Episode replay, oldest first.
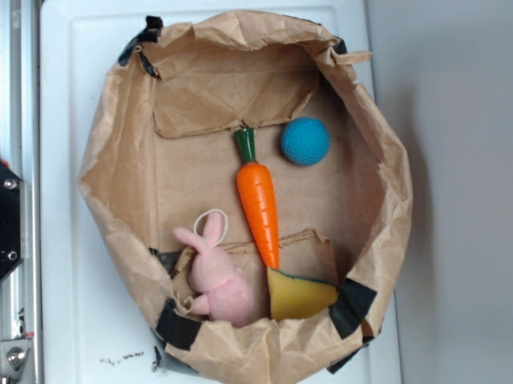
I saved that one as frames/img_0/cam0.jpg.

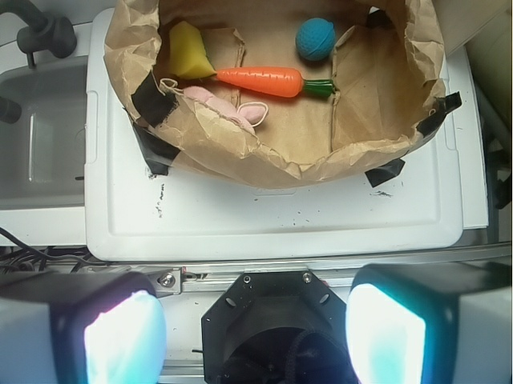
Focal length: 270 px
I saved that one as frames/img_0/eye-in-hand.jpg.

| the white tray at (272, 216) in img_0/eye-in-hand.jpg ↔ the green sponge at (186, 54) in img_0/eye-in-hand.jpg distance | 183 millimetres |
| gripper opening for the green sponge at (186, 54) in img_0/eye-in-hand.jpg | 37 millimetres |
